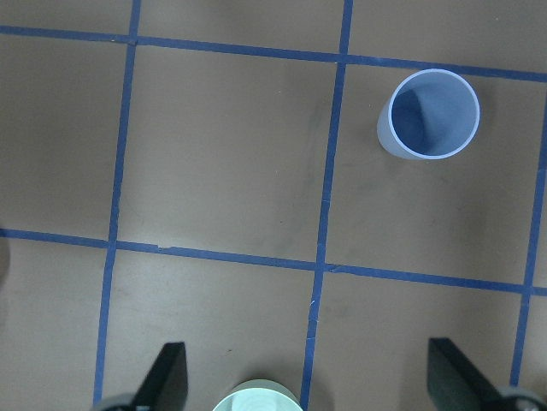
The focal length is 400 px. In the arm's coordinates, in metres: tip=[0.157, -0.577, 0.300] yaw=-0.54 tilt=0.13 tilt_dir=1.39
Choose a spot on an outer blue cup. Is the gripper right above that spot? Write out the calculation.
Outer blue cup: at (428, 122)
Spot straight below the gripper: (299, 262)
Error right in the picture ≈ 0.145 m
Error up in the picture ≈ 0.153 m
Picture right, in the arm's axes = (cos(yaw), sin(yaw)) = (cos(-0.54), sin(-0.54)) = (0.858, -0.514)
Picture up, in the arm's axes = (-sin(yaw), cos(yaw)) = (0.514, 0.858)
Move = error right * picture right + error up * picture up = 0.145 * (0.858, -0.514) + 0.153 * (0.514, 0.858) = (0.203, 0.057) m
Goal = tip + move = (0.157, -0.577) + (0.203, 0.057) = (0.360, -0.520) m
Distance to move = sqrt(0.203^2 + 0.057^2) = 0.211 m
Lined up (within 0.02 m)? 0.211 >= 0.02, so no
